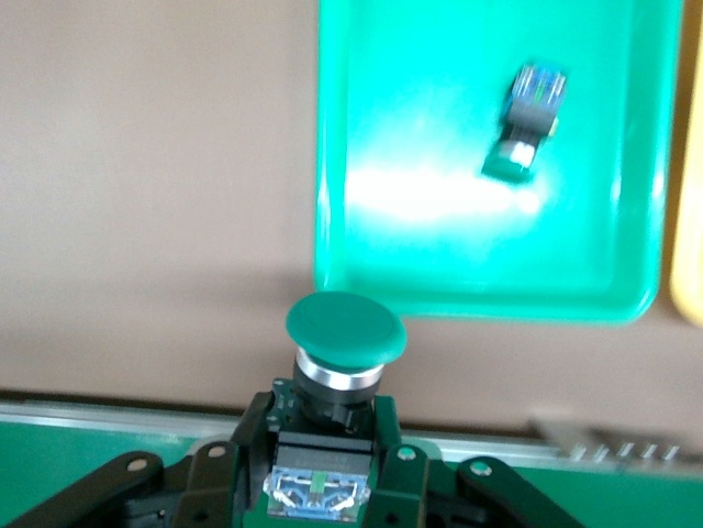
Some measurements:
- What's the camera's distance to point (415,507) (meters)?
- Point (415,507) appears at a camera distance of 0.089 meters.
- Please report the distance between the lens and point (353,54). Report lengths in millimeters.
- Point (353,54) sits 329 millimeters from the camera.
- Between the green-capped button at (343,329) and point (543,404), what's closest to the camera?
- Between the green-capped button at (343,329) and point (543,404), the one more in the foreground is the green-capped button at (343,329).
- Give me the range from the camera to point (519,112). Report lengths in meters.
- The estimated depth of point (519,112) from the camera is 0.298 meters.
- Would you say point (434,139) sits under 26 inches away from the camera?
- Yep
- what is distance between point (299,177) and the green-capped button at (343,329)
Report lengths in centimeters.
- The distance from point (299,177) to the green-capped button at (343,329) is 22.8 centimeters.
